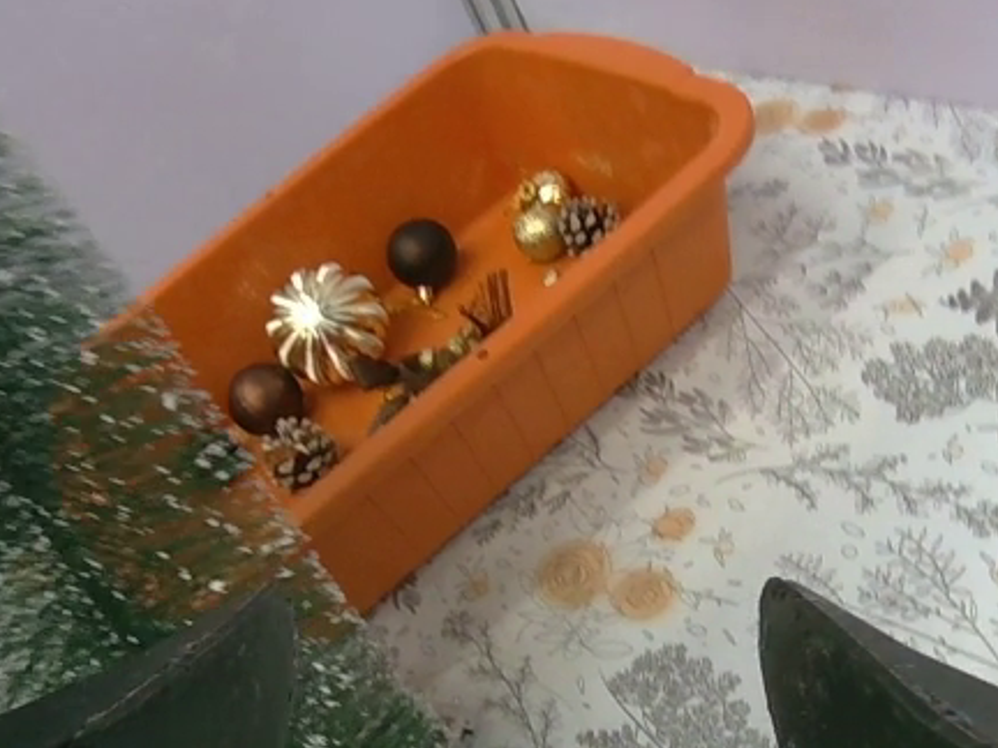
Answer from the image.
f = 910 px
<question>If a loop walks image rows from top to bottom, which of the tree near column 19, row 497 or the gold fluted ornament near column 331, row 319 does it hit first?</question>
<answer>The gold fluted ornament</answer>
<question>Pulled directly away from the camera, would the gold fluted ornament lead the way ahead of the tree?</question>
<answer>Yes</answer>
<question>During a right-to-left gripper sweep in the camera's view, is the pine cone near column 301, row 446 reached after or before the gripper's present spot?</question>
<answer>After</answer>
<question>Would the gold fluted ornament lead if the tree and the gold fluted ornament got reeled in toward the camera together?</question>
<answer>No</answer>
